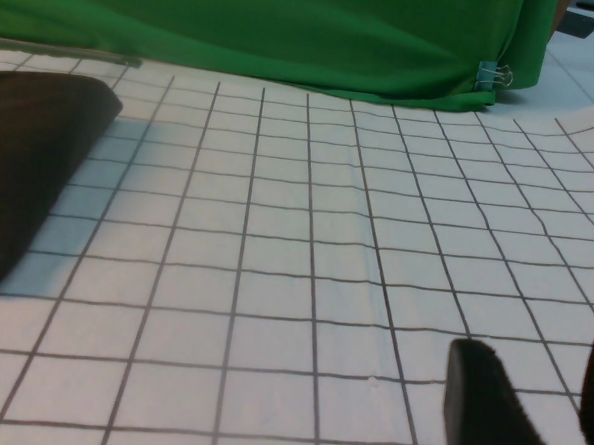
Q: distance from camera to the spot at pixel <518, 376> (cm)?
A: It's about 28.9 cm away.
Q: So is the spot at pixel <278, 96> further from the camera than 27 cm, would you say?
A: Yes.
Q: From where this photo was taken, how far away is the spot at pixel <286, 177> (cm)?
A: About 42.3 cm from the camera.
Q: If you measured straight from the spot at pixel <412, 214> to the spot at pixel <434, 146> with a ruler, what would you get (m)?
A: Around 0.119 m.
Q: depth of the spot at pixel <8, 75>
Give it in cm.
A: The camera is 42.0 cm from the spot at pixel <8, 75>.
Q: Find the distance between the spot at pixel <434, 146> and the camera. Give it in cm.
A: 49.6 cm.
